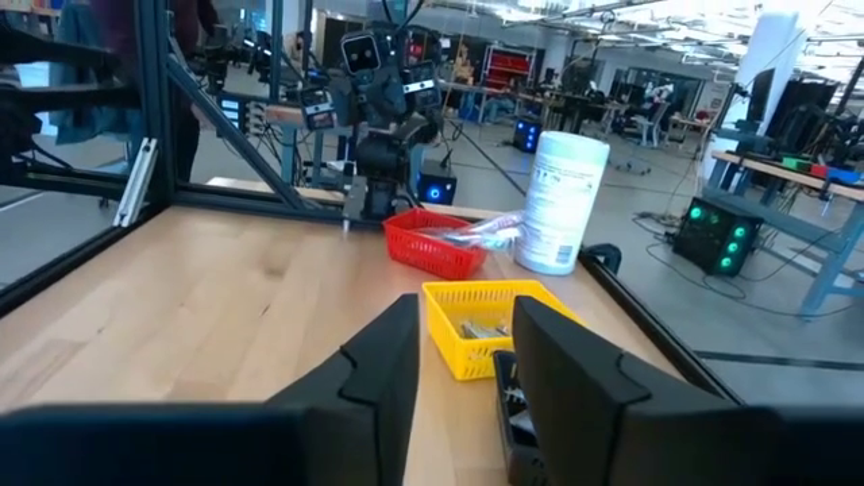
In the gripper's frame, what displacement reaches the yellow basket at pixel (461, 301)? 2.5 centimeters right, 18.7 centimeters down and 35.4 centimeters forward
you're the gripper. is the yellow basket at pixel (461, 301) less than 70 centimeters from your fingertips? yes
